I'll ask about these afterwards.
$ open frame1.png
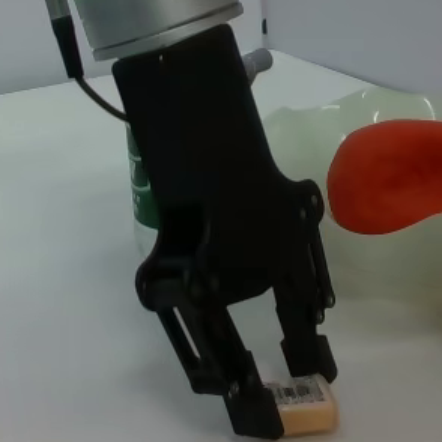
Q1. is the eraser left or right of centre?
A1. Right.

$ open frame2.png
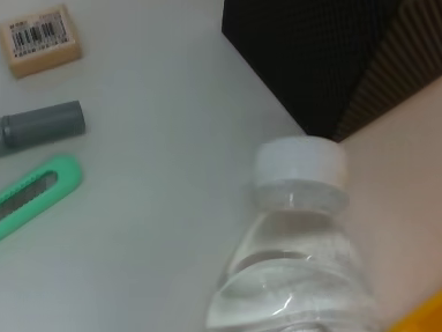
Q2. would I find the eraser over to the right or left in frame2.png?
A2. Left.

